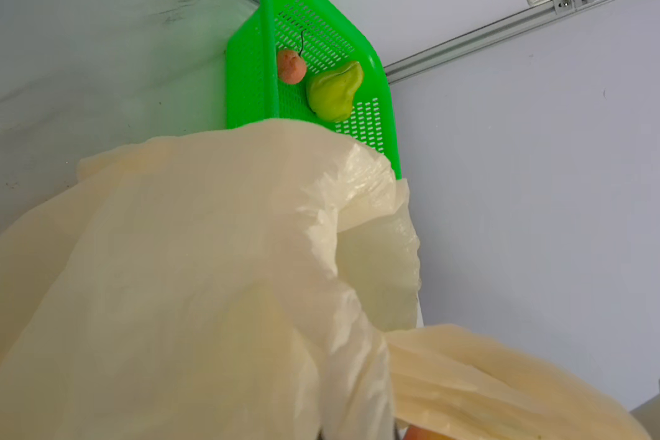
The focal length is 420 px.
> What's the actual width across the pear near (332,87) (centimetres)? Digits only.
7.5
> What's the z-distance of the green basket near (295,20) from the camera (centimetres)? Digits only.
50.7
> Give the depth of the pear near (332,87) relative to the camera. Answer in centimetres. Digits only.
57.0
